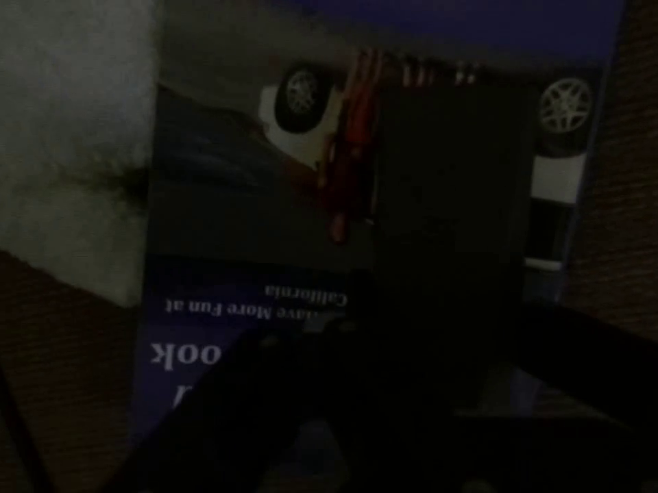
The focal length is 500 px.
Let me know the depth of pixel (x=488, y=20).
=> around 16.3 cm
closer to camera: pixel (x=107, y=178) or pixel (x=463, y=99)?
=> pixel (x=463, y=99)
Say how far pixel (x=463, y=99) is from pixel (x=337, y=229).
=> around 6.1 cm
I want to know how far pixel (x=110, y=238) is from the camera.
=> around 17.6 cm
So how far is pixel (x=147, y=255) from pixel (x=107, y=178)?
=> around 3.0 cm
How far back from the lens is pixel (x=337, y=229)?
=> around 17.6 cm
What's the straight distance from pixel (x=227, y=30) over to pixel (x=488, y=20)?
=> around 8.5 cm
